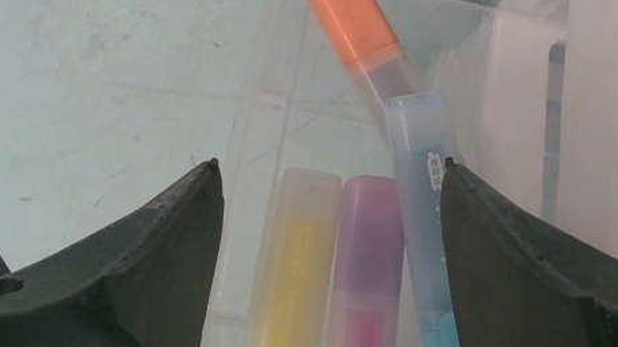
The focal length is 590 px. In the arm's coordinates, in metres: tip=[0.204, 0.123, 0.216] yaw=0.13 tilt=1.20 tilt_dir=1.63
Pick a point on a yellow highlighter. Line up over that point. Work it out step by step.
Yellow highlighter: at (290, 296)
Where the gripper would land: (302, 205)
Offset right in the image ≈ -0.003 m
Offset up in the image ≈ -0.031 m
Image right, in the arm's axes = (cos(yaw), sin(yaw)) = (cos(0.13), sin(0.13)) = (0.992, 0.130)
Image up, in the arm's axes = (-sin(yaw), cos(yaw)) = (-0.130, 0.992)
Move = offset right * image right + offset up * image up = -0.003 * (0.992, 0.130) + (-0.031) * (-0.130, 0.992) = (0.001, -0.031) m
Goal = tip + move = (0.204, 0.123) + (0.001, -0.031) = (0.205, 0.092) m
Distance to move = sqrt(0.001^2 + (-0.031)^2) = 0.031 m
Lined up before moving (within 0.02 m)? 0.031 >= 0.02, so no
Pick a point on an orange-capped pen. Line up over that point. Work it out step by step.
Orange-capped pen: at (354, 22)
Where the gripper would land: (302, 205)
Offset right in the image ≈ 0.018 m
Offset up in the image ≈ 0.069 m
Image right, in the arm's axes = (cos(yaw), sin(yaw)) = (cos(0.13), sin(0.13)) = (0.992, 0.130)
Image up, in the arm's axes = (-sin(yaw), cos(yaw)) = (-0.130, 0.992)
Move = offset right * image right + offset up * image up = 0.018 * (0.992, 0.130) + 0.069 * (-0.130, 0.992) = (0.009, 0.071) m
Goal = tip + move = (0.204, 0.123) + (0.009, 0.071) = (0.213, 0.194) m
Distance to move = sqrt(0.009^2 + 0.071^2) = 0.072 m
Lined up before moving (within 0.02 m)? 0.072 >= 0.02, so no
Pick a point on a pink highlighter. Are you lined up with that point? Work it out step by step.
Pink highlighter: at (369, 241)
Where the gripper would land: (302, 205)
Offset right in the image ≈ 0.023 m
Offset up in the image ≈ -0.013 m
Image right, in the arm's axes = (cos(yaw), sin(yaw)) = (cos(0.13), sin(0.13)) = (0.992, 0.130)
Image up, in the arm's axes = (-sin(yaw), cos(yaw)) = (-0.130, 0.992)
Move = offset right * image right + offset up * image up = 0.023 * (0.992, 0.130) + (-0.013) * (-0.130, 0.992) = (0.025, -0.010) m
Goal = tip + move = (0.204, 0.123) + (0.025, -0.010) = (0.229, 0.113) m
Distance to move = sqrt(0.025^2 + (-0.010)^2) = 0.027 m
Lined up (within 0.02 m)? 0.027 >= 0.02, so no
